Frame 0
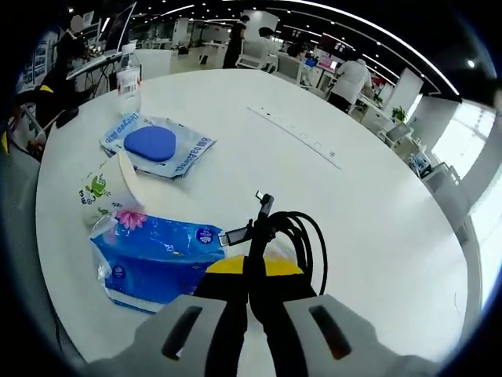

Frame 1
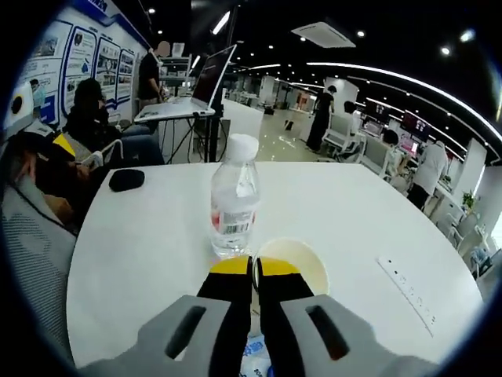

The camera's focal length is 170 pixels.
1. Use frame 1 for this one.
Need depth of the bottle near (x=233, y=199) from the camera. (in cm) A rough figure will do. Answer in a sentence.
The bottle near (x=233, y=199) sits 18 cm from the camera.
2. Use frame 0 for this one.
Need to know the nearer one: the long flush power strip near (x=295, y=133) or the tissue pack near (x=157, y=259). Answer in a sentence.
Of the tissue pack near (x=157, y=259) and the long flush power strip near (x=295, y=133), the one nearer the lens is the tissue pack.
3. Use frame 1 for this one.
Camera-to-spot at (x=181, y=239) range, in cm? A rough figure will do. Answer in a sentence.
Measured from the camera, the spot at (x=181, y=239) is 25 cm away.
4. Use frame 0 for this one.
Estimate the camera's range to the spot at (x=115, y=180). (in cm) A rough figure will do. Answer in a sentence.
The camera sees the spot at (x=115, y=180) at a depth of 12 cm.
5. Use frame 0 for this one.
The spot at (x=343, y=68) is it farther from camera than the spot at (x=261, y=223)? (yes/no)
Yes.
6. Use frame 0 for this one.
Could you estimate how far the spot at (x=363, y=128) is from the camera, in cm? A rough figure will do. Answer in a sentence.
The image puts the spot at (x=363, y=128) at a depth of 69 cm.
